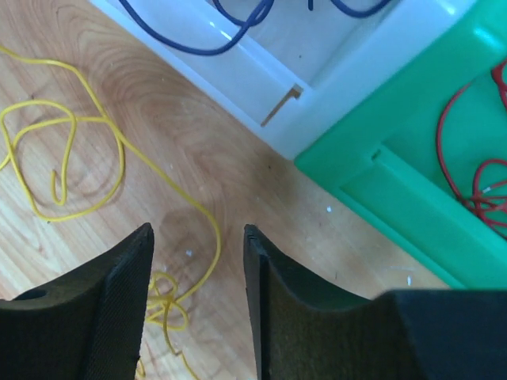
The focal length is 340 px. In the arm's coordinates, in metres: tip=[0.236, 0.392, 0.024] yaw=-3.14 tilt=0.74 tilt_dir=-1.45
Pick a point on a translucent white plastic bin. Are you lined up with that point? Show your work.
Translucent white plastic bin: at (310, 61)
Where the gripper would land, going straight down: (202, 227)
Error right in the picture ~ 0.044 m
Error up in the picture ~ 0.071 m
Picture right, in the arm's axes = (cos(yaw), sin(yaw)) = (cos(-3.14), sin(-3.14)) = (-1.000, -0.002)
Picture up, in the arm's axes = (-sin(yaw), cos(yaw)) = (0.002, -1.000)
Move = error right * picture right + error up * picture up = 0.044 * (-1.000, -0.002) + 0.071 * (0.002, -1.000) = (-0.044, -0.071) m
Goal = tip + move = (0.236, 0.392) + (-0.044, -0.071) = (0.192, 0.321) m
Distance to move = sqrt((-0.044)**2 + (-0.071)**2) = 0.084 m
Lined up (within 0.02 m)? 0.084 >= 0.02, so no
